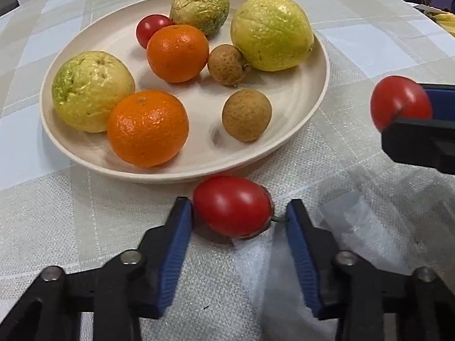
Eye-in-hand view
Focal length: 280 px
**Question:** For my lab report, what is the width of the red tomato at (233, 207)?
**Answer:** 4.1 centimetres

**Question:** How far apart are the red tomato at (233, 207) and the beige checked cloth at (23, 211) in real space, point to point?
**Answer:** 15.2 centimetres

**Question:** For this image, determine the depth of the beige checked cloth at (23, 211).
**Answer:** 14.4 centimetres

